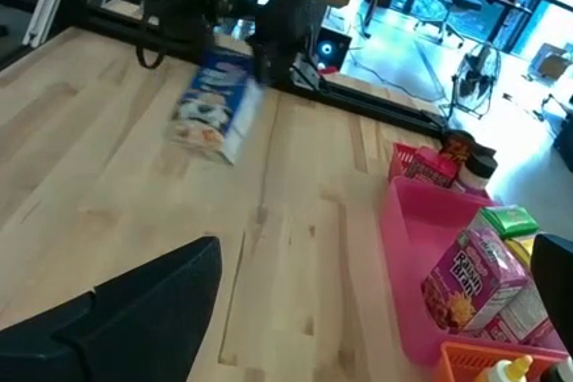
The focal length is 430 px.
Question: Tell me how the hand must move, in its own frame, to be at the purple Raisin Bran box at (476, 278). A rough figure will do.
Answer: right: 12 centimeters, down: 19 centimeters, forward: 28 centimeters

